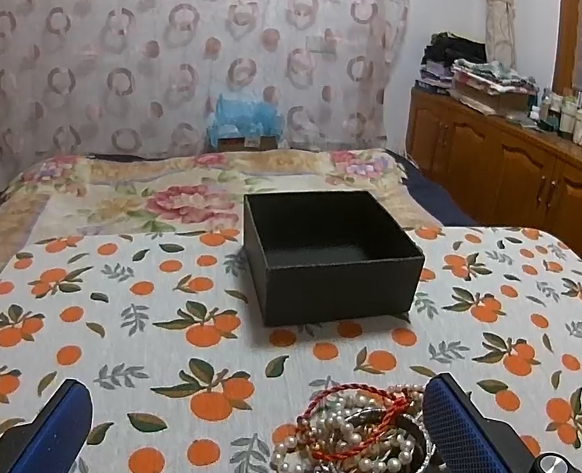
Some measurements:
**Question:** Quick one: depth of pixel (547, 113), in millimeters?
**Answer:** Approximately 1656 mm.

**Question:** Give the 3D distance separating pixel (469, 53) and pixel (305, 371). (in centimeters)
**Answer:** Approximately 225.2 cm.

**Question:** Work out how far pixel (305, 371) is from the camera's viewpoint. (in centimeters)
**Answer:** Approximately 27.9 cm.

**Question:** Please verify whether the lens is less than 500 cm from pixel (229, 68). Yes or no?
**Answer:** Yes.

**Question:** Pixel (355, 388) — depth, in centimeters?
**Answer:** Approximately 24.8 cm.

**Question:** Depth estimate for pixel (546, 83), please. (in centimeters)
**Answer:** Approximately 172.9 cm.

